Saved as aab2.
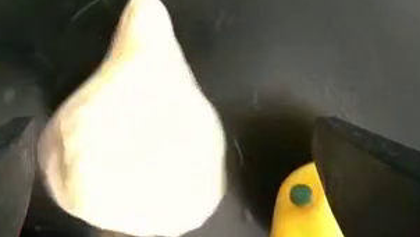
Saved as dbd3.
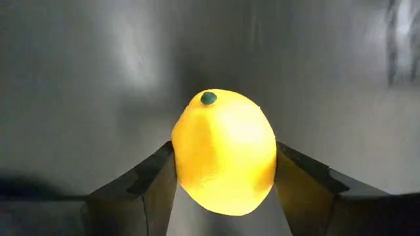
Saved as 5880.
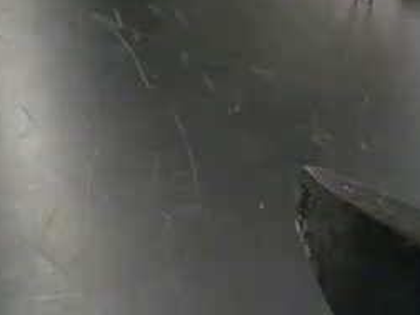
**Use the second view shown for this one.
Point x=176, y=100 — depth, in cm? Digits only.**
19.1

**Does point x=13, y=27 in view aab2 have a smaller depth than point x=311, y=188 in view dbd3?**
nope

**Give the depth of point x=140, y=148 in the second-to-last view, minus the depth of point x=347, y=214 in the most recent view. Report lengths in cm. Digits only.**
9.8

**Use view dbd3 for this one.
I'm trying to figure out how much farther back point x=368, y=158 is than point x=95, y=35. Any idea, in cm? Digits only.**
5.8

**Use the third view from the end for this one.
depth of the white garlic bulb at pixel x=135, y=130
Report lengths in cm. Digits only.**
12.3

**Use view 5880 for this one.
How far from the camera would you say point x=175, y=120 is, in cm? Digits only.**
32.5

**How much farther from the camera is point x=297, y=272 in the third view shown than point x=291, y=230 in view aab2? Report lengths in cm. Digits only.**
14.0

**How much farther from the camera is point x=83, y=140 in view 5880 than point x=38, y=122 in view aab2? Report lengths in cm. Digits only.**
17.4

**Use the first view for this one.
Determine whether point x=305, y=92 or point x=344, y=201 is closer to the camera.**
point x=344, y=201

